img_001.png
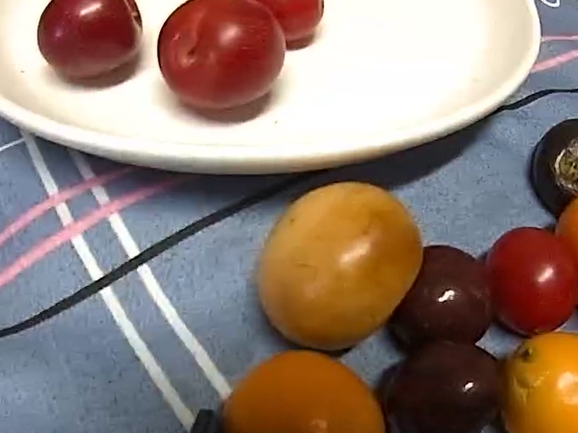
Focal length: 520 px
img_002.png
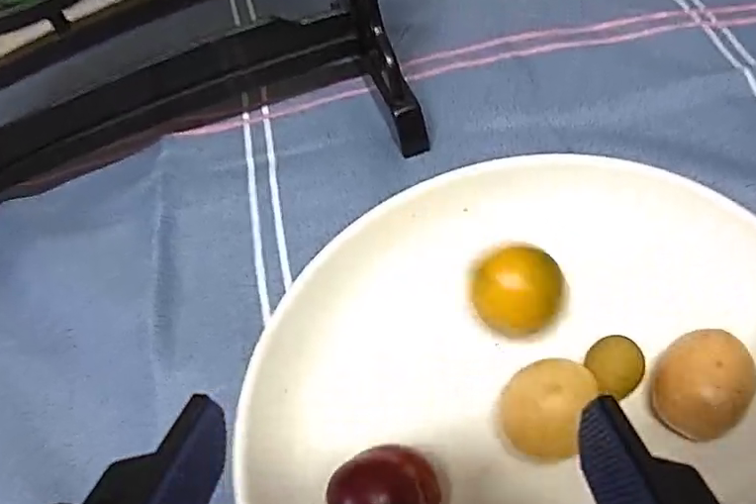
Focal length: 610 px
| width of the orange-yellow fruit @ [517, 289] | 3.9 cm |
